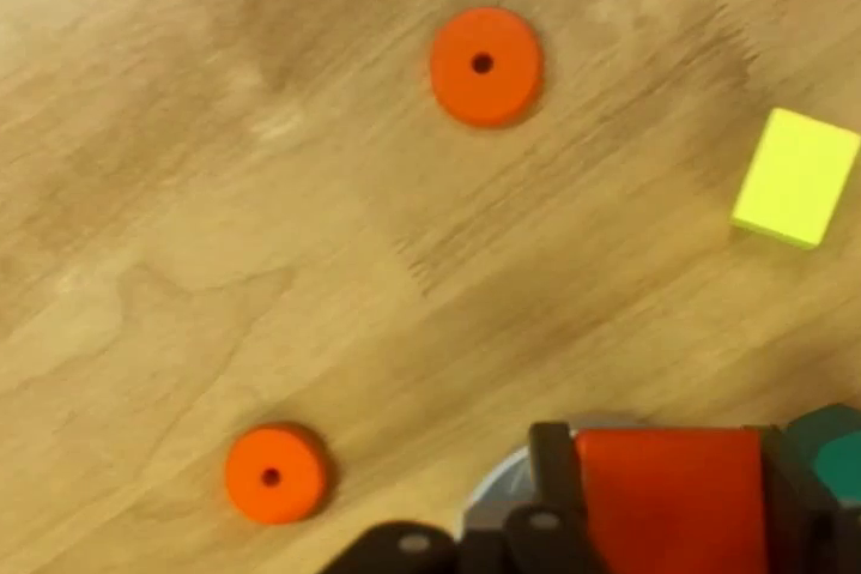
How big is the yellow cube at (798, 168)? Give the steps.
Actual span ≈ 3.6 cm
Endpoints: (774, 236), (817, 120)
Apparent span = √((817 − 774)² + (236 − 120)²) = 124 px
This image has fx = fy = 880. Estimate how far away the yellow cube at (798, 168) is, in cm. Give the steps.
Depth = focal length × actual span ÷ apparent span = 880 × 3.6 ÷ 124 = 25.5 cm
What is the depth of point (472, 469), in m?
0.317
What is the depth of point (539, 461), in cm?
14.8
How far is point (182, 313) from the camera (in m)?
0.318
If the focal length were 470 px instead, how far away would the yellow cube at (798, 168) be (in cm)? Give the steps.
Depth = focal length × actual span ÷ apparent span = 470 × 3.6 ÷ 124 = 13.6 cm
